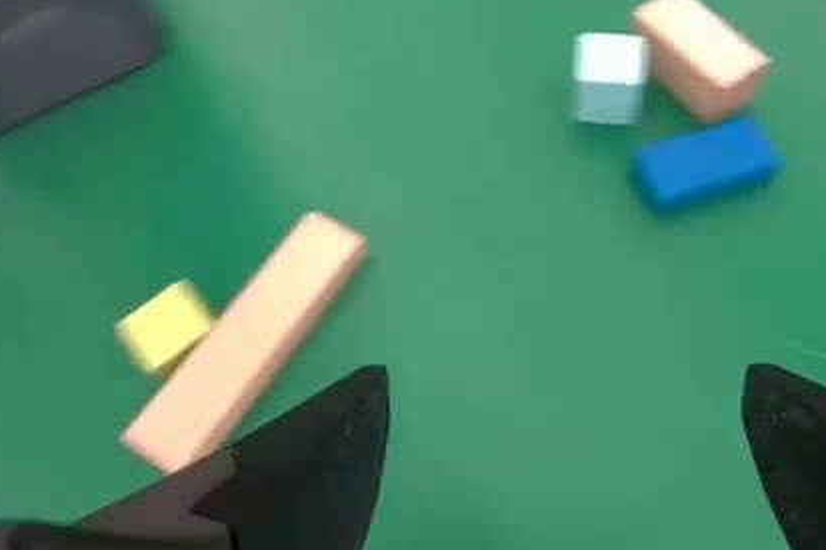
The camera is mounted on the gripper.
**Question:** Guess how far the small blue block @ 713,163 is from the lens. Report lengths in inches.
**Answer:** Roughly 11.4 in

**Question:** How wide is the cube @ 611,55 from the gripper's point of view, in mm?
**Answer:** Roughly 33 mm

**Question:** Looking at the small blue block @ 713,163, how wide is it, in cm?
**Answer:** Roughly 3.0 cm

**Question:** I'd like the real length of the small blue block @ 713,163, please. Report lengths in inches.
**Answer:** Roughly 2.4 in

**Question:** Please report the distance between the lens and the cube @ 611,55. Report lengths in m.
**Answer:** Roughly 0.300 m

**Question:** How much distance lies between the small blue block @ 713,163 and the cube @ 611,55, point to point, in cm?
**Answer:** Roughly 6.9 cm

